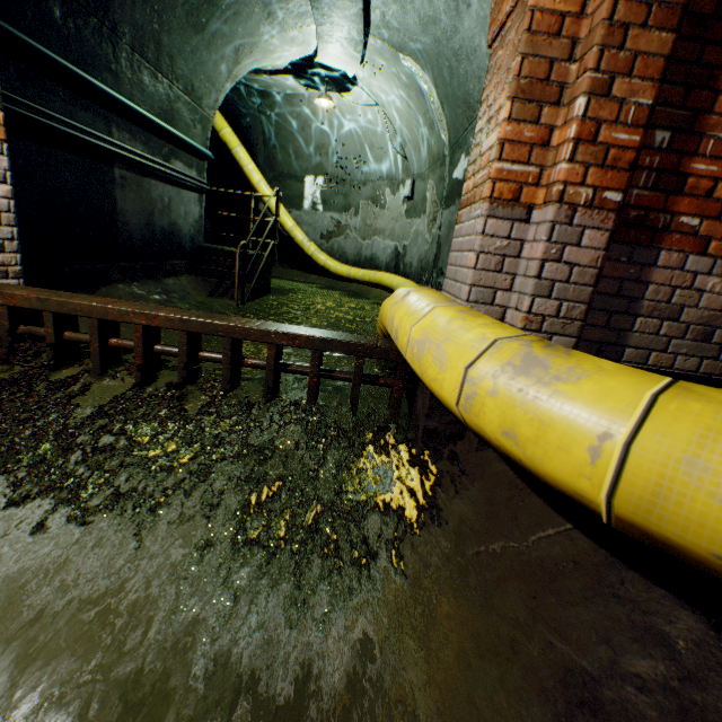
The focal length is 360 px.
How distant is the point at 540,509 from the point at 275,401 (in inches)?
70.7

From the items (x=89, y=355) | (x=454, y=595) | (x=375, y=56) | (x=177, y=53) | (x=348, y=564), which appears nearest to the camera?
(x=454, y=595)

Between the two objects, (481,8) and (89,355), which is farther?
(481,8)

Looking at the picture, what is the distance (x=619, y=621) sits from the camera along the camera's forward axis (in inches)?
42.7

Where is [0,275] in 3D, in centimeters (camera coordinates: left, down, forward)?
(260, -61, 260)

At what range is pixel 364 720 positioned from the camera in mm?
952

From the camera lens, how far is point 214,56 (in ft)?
18.7

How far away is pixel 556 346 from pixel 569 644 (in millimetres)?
898

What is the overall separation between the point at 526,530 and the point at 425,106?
764 centimetres

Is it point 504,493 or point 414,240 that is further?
point 414,240

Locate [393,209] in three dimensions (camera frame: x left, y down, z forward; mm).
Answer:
(-867, -4091, 9734)

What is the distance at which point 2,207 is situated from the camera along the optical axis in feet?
8.36

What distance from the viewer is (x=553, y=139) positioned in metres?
1.87

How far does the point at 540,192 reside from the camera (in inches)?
76.5

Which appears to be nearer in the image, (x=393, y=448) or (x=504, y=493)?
(x=504, y=493)

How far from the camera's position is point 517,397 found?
1078 mm

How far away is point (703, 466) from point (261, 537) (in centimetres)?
160

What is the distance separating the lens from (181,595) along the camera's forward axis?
4.56 feet

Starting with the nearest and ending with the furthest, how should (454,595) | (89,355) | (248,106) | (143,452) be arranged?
(454,595), (143,452), (89,355), (248,106)

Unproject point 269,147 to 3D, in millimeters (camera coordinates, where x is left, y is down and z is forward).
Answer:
(2688, -6250, 10555)

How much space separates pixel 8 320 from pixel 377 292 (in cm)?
792

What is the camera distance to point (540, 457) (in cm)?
102

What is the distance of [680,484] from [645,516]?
0.11 m
